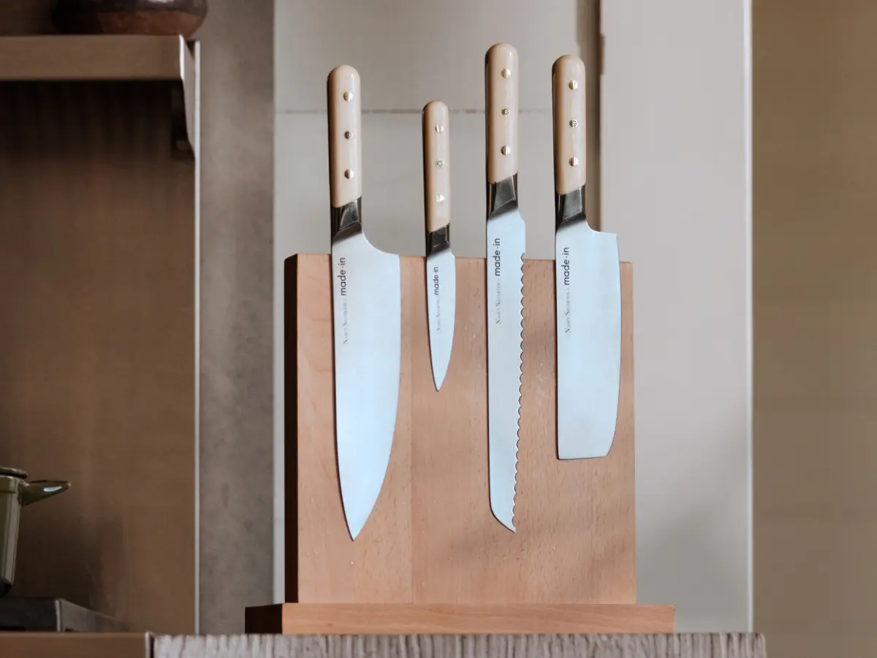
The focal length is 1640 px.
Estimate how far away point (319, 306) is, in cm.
115.0
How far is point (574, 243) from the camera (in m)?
1.195
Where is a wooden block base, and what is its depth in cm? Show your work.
Pixel: (460, 618)
Edge pixels: (249, 618), (674, 618)
Size in the image = 674 - 249 = 425 px
Actual size ~ 29.0 cm
Depth = focal length * actual size / size in the image = 1640 * 29.0 / 425 = 111.9 cm
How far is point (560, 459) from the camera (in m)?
1.166
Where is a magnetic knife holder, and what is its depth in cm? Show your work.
Pixel: (450, 486)
Edge pixels: (285, 338), (671, 630)
Size in the image = sqrt((671 - 285)**2 + (630 - 338)**2) = 484 px
Actual size ~ 33.8 cm
Depth = focal length * actual size / size in the image = 1640 * 33.8 / 484 = 114.5 cm
